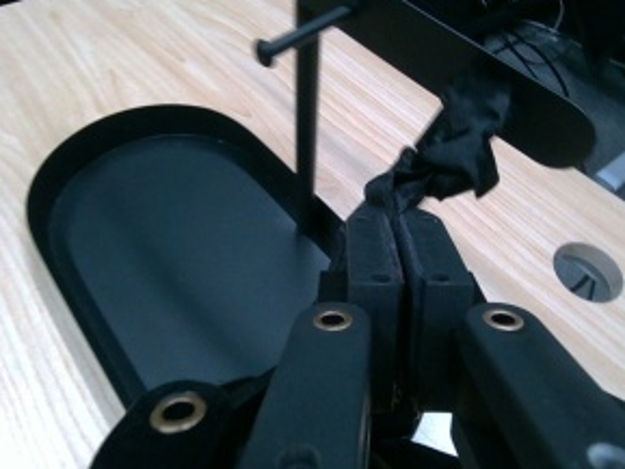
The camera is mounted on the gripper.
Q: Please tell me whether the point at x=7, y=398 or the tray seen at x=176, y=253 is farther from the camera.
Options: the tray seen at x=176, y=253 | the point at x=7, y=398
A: the tray seen at x=176, y=253
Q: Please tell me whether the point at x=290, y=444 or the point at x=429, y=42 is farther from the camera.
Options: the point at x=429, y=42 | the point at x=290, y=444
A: the point at x=429, y=42
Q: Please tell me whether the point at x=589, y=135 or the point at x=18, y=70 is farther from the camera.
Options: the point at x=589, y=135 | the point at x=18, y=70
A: the point at x=18, y=70
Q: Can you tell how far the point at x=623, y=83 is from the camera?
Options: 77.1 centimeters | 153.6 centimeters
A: 153.6 centimeters
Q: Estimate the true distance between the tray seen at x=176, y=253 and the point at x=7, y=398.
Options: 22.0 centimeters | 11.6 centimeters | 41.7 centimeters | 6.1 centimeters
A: 11.6 centimeters
